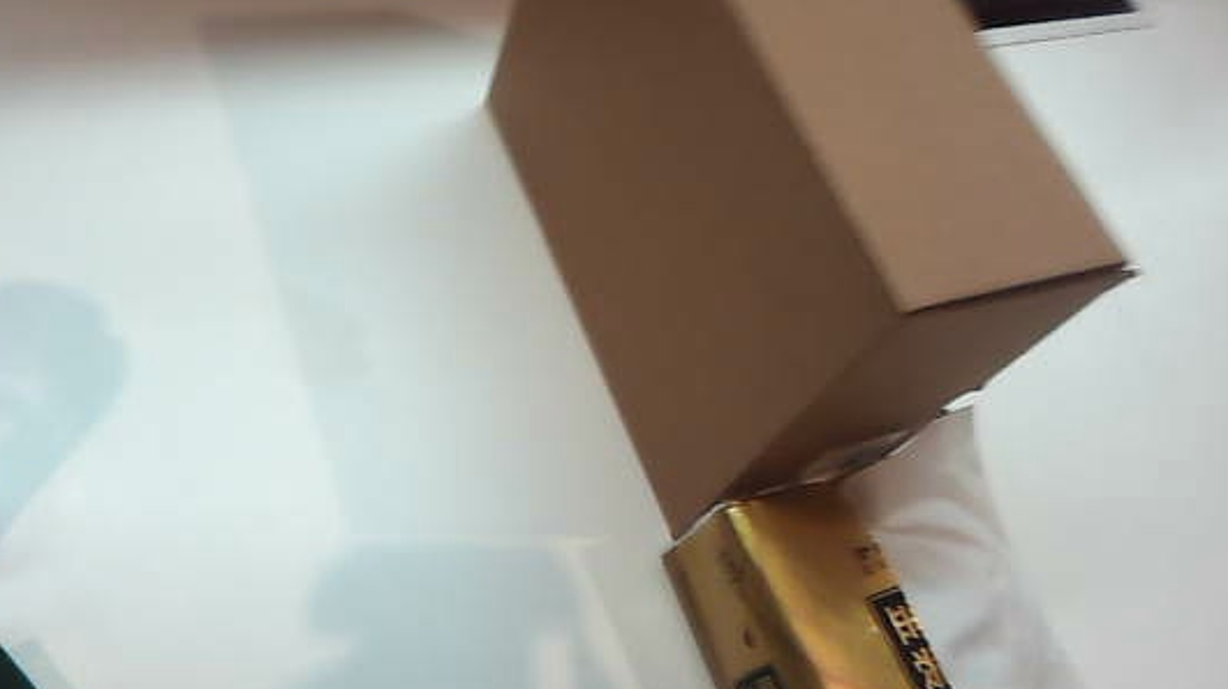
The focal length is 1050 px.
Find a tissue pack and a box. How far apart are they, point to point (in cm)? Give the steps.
Tissue pack: at (810, 632), depth: about 35.5 cm
Box: at (815, 223), depth: about 30.5 cm
Offset in the image plane: about 13.3 cm
Depth offset = 35.5 - 30.5 = 5.0 cm
Distance = sqrt(offset in the image plane^2 + depth offset^2) = sqrt(13.3^2 + 5.0^2) = 14.2 cm
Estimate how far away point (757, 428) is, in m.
0.352
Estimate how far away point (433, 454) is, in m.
0.412
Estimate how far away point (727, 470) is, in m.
0.376
